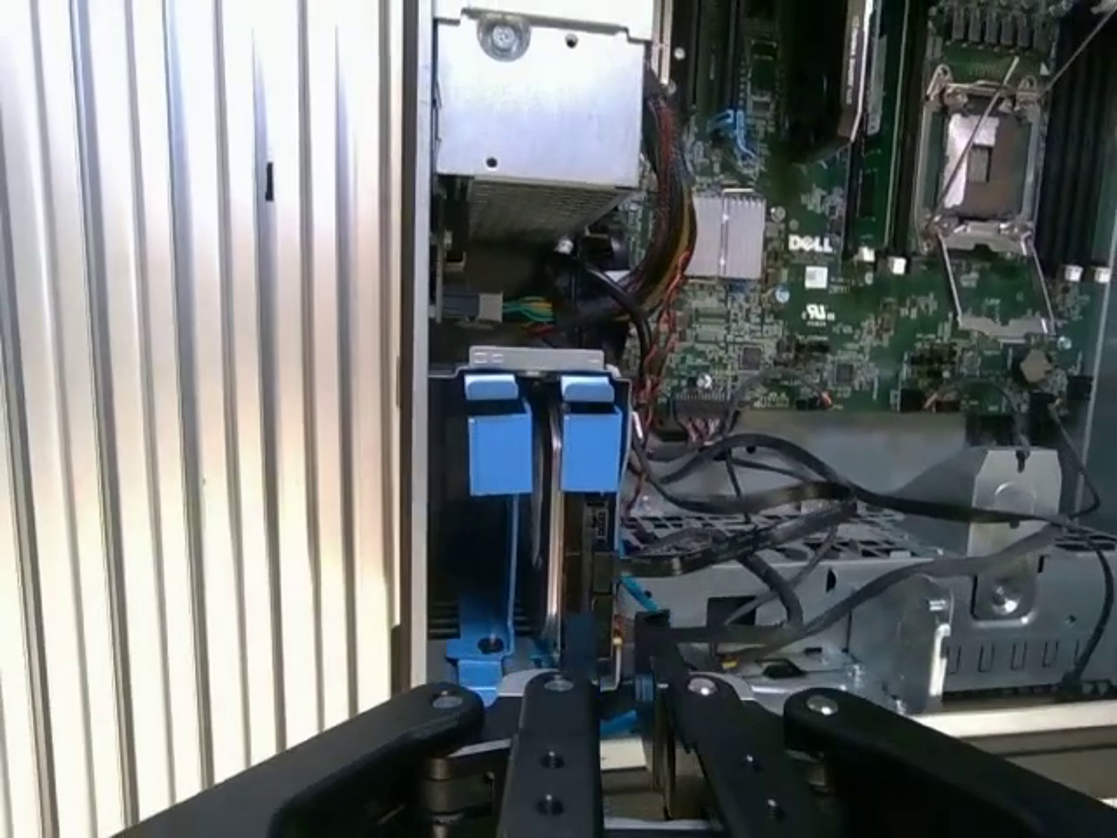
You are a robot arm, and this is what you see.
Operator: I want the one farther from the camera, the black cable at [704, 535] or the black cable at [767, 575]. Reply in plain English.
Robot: That's the black cable at [704, 535].
